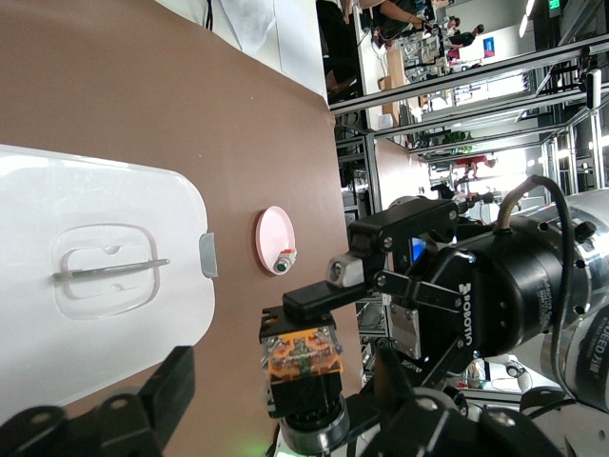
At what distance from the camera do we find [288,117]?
114.6 centimetres

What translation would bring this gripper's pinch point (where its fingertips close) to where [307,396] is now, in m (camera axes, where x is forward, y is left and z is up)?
(-0.020, -0.010, -0.002)

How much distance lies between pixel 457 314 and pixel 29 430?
168mm

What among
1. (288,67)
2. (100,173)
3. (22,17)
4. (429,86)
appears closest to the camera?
(100,173)

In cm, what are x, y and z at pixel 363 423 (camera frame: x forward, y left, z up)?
(15.8, -2.4, -8.2)

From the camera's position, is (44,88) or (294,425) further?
(44,88)

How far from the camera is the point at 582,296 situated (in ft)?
0.638

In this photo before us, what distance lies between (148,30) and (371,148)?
5.333ft

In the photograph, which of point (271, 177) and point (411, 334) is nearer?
point (411, 334)

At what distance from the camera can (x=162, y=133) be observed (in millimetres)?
670

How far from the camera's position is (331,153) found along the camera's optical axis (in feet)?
4.777

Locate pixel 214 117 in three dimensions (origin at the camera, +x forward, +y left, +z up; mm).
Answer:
(810, 205, 253)

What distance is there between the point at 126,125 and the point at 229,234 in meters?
0.312

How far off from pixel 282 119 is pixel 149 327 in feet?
2.696

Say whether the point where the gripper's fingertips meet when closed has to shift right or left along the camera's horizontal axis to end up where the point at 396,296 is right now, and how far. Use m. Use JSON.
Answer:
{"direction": "right", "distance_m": 0.052}

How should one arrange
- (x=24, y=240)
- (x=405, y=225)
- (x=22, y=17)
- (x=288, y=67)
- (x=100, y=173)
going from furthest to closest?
(x=288, y=67)
(x=22, y=17)
(x=100, y=173)
(x=24, y=240)
(x=405, y=225)

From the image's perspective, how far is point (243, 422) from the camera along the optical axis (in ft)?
2.635

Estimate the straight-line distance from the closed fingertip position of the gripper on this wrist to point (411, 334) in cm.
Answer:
6.2

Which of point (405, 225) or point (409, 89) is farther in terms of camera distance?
point (409, 89)

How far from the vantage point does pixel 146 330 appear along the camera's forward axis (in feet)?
1.376

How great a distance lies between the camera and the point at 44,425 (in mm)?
97

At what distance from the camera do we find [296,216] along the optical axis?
1.133 metres

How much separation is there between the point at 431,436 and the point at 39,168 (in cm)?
38.2

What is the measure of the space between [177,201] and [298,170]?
71.9 centimetres

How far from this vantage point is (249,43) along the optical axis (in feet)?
3.180

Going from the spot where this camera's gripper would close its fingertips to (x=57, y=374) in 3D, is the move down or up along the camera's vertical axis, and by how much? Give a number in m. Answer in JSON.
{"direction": "down", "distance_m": 0.066}

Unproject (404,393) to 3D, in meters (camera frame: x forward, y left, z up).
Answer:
(0.118, -0.031, -0.052)
